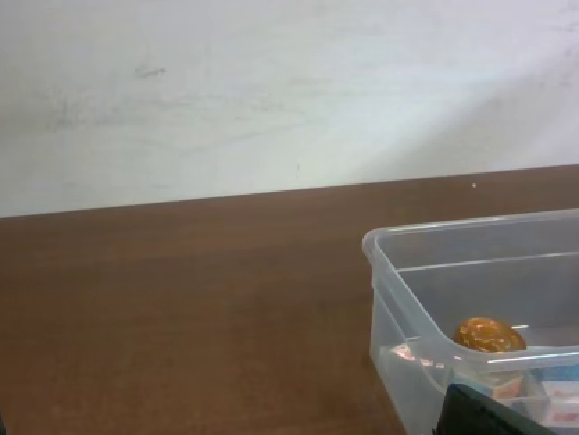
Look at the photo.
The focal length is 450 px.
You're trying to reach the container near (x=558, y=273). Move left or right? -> right
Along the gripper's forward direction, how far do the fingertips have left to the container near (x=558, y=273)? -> 22.1 cm
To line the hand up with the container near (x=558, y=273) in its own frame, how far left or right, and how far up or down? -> 24.8 cm right, 8.8 cm down
